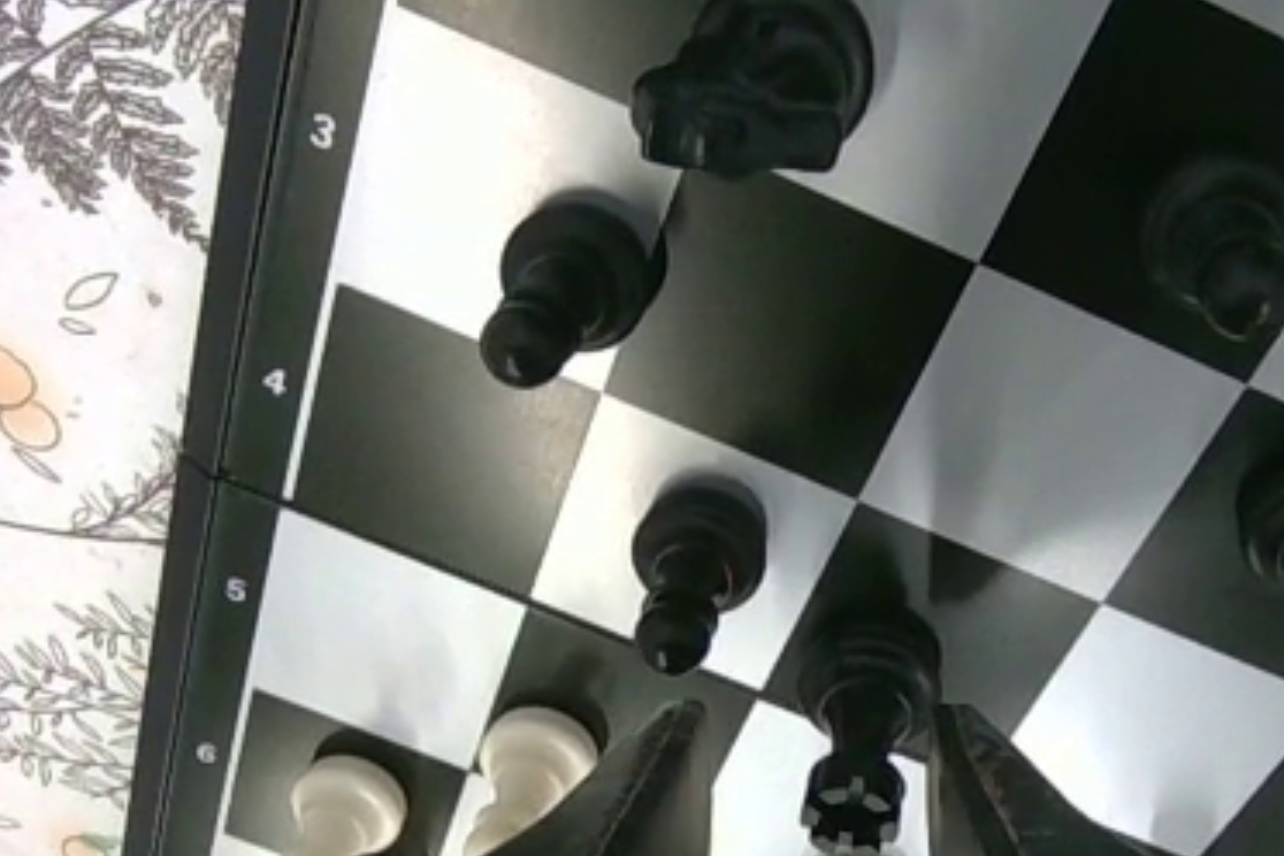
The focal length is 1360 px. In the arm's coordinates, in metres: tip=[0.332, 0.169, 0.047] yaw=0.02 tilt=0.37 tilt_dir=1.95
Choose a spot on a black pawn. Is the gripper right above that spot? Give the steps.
Black pawn: at (871, 705)
Spot straight below the gripper: (825, 678)
Offset right in the picture ≈ 0.006 m
Offset up in the picture ≈ -0.002 m
Picture right, in the arm's axes = (cos(yaw), sin(yaw)) = (cos(0.02), sin(0.02)) = (1.000, 0.020)
Picture up, in the arm's axes = (-sin(yaw), cos(yaw)) = (-0.020, 1.000)
Move = offset right × picture right + offset up × picture up = 0.006 × (1.000, 0.020) + (-0.002) × (-0.020, 1.000) = (0.006, -0.002) m
Target = tip + move = (0.332, 0.169) + (0.006, -0.002) = (0.338, 0.167) m
Length of the move = √(0.006² + (-0.002)²) = 0.006 m
Lined up (within 0.02 m)? 0.006 < 0.02, so yes
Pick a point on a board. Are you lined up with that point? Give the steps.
Board: at (253, 522)
Spot straight below the gripper: (825, 678)
Offset right in the picture ≈ -0.073 m
Offset up in the picture ≈ 0.012 m
Picture right, in the arm's axes = (cos(yaw), sin(yaw)) = (cos(0.02), sin(0.02)) = (1.000, 0.020)
Picture up, in the arm's axes = (-sin(yaw), cos(yaw)) = (-0.020, 1.000)
Move = offset right × picture right + offset up × picture up = -0.073 × (1.000, 0.020) + 0.012 × (-0.020, 1.000) = (-0.073, 0.011) m
Target = tip + move = (0.332, 0.169) + (-0.073, 0.011) = (0.259, 0.180) m
Length of the move = √((-0.073)² + 0.011²) = 0.074 m
Lined up (within 0.02 m)? 0.074 ≥ 0.02, so no
